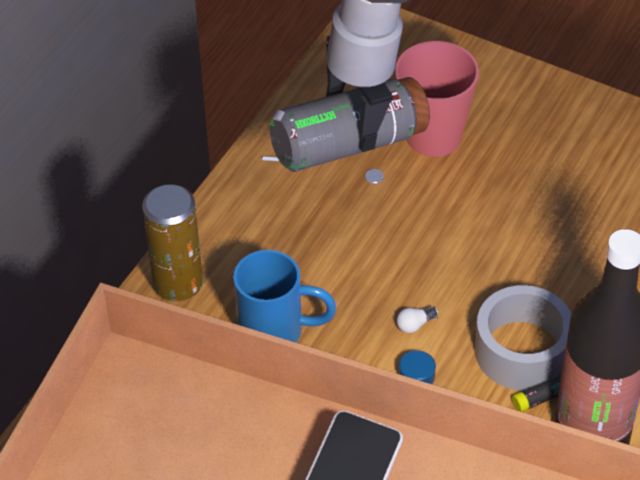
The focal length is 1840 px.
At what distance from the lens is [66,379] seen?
1826 mm

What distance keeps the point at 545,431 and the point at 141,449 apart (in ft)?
1.30

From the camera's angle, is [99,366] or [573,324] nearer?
[573,324]

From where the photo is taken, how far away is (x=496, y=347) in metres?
1.84

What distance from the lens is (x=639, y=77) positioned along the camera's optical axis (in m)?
3.36

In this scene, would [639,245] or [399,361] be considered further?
[399,361]

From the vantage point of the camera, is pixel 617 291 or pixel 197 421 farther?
pixel 197 421

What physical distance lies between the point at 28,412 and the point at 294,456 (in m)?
0.26

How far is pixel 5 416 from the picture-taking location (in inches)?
94.24

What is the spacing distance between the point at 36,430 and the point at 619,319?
22.53 inches

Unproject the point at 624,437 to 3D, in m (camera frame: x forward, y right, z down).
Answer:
(1.776, 0.293, 0.190)

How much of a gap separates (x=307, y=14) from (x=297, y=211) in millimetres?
1511

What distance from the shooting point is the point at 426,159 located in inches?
81.15

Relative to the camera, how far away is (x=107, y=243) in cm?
247.0

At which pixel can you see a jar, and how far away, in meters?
(340, 125), 1.789 meters

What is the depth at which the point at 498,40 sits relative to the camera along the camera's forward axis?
11.230 feet

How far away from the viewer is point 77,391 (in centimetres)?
186.4

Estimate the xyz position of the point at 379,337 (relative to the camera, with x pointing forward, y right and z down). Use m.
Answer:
(1.905, 0.062, 0.101)
